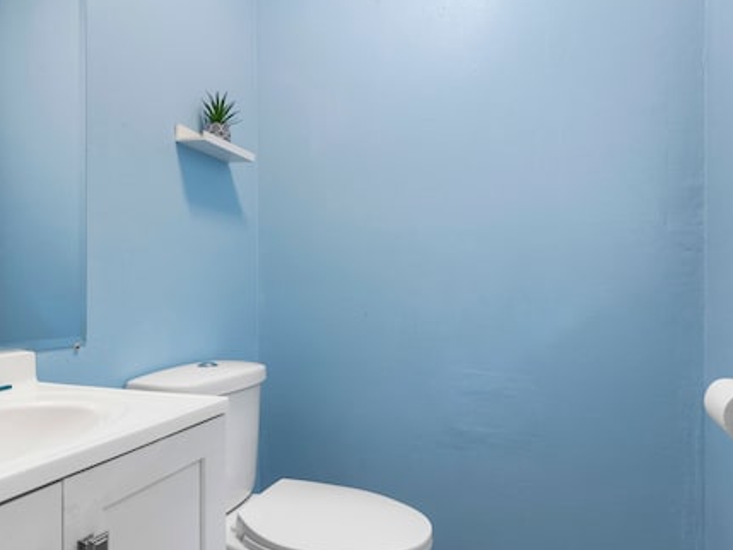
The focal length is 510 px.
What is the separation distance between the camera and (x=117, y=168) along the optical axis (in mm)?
1265

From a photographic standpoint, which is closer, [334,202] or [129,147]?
[129,147]

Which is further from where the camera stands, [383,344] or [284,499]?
[383,344]

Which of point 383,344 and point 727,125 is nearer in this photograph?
point 727,125

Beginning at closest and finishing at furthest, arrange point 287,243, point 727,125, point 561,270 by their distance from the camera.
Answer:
point 727,125
point 561,270
point 287,243

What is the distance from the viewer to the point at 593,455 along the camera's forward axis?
4.93ft

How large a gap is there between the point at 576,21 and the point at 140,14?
1.23 m

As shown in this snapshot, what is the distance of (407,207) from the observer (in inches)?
66.5

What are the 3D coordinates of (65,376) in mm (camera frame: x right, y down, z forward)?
(-668, 227, 1112)

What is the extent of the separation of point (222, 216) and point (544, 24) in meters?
1.16

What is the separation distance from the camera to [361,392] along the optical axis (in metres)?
1.73

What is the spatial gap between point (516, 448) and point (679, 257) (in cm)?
72

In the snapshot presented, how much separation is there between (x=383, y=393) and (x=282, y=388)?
374 millimetres

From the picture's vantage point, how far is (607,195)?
1511mm

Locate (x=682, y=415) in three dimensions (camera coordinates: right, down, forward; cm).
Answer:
(88, 40, 145)

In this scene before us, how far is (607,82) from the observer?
4.99 feet

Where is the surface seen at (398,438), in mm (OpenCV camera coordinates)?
(106, 541, 1679)

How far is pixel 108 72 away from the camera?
1.25 metres

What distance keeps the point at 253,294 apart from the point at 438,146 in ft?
2.70

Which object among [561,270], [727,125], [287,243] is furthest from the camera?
[287,243]

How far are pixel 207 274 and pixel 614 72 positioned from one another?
1348 millimetres

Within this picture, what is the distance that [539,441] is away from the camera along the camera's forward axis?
5.08 feet

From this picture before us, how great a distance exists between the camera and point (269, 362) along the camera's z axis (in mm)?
1831
